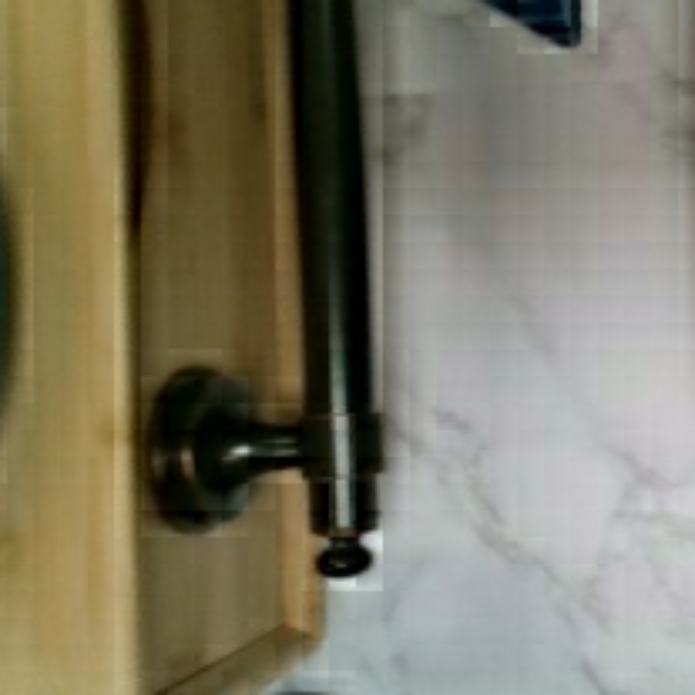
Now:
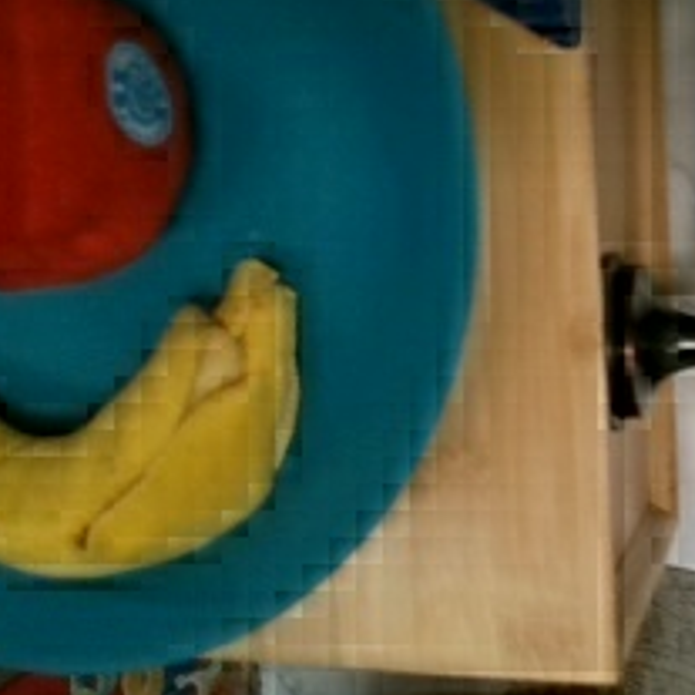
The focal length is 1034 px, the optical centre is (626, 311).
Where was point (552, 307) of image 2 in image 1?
[87, 400]
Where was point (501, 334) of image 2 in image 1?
[43, 426]
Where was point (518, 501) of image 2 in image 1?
[51, 584]
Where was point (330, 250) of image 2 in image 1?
out of view
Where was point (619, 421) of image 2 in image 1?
[191, 523]
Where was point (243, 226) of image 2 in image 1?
out of view
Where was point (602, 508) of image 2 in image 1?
[126, 588]
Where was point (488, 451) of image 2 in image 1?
[26, 537]
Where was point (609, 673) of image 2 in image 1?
out of view
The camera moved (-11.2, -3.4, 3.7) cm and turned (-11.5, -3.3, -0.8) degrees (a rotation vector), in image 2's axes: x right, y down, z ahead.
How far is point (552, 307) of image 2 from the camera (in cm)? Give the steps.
Match in image 1: (87, 400)
Lens distortion: small
With the camera's turn undone = (87, 400) rotated by (11.5, 3.3, 0.8) degrees = (159, 185)
Disparity in x = 159 - 552 = -393 px
Pixels from centre = 159 - 626 = -467 px
Depth = (focal length × move right - pixels from centre × move ahead) / disparity = (1034 × (-11.2) - (-467) × 3.7) / (-393) = (-11580.8 - (-1727.9)) / (-393) = -9852.9 / (-393) = 25.1 cm
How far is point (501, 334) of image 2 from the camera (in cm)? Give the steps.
Match in image 1: (43, 426)
Lens distortion: small
With the camera's turn undone = (43, 426) rotated by (11.5, 3.3, 0.8) degrees = (120, 210)
Disparity in x = 120 - 501 = -381 px
Pixels from centre = 120 - 626 = -506 px
Depth = (focal length × move right - pixels from centre × move ahead) / disparity = (1034 × (-11.2) - (-506) × 3.7) / (-381) = (-11580.8 - (-1872.2)) / (-381) = -9708.6 / (-381) = 25.5 cm
